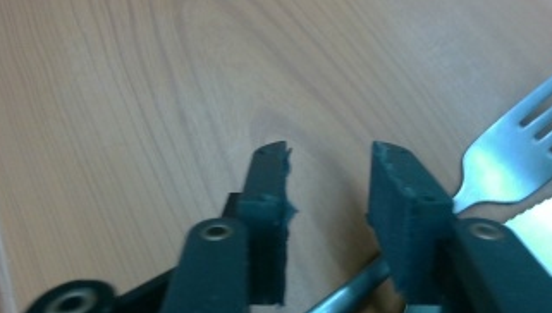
Nearer to camera: the point at x=47, y=277, or the point at x=472, y=105? Answer: The point at x=472, y=105
Find the real distance, not the image one, between the steel fork at x=533, y=138 and the point at x=506, y=11. No need to be exact. Answer: 5 cm
How far away does the steel fork at x=533, y=138 sit from the point where this was shot? No need to be exact. Answer: 12 cm
What distance separates the point at x=54, y=162 from the camera? No need to be exact. Answer: 18 cm
